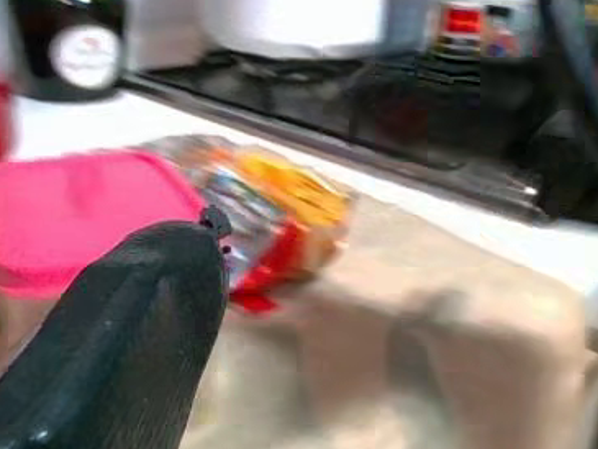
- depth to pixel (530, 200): 40.0cm
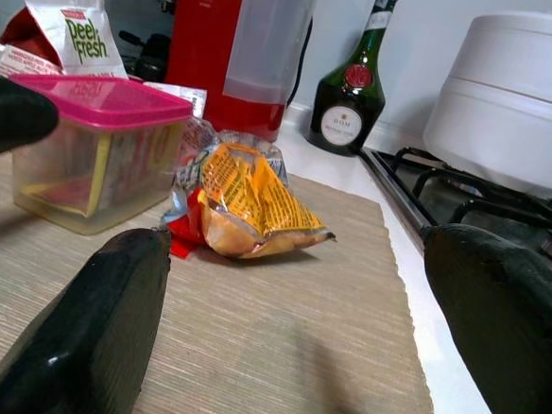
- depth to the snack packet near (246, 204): 19.4cm
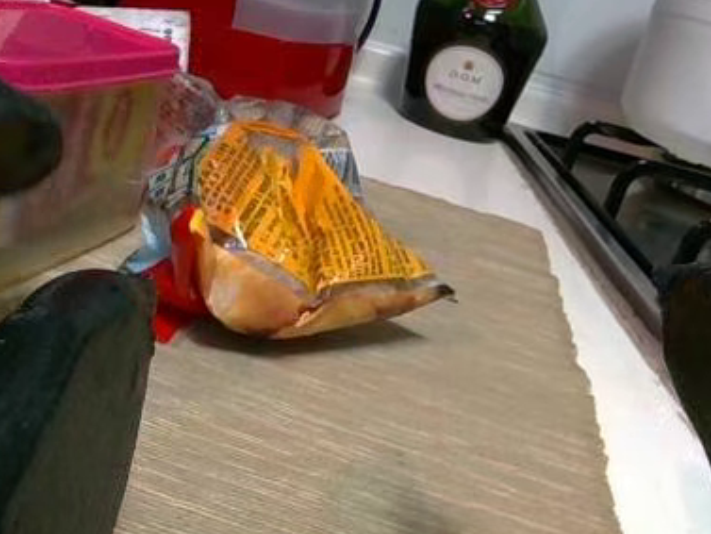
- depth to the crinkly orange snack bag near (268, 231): 20.3cm
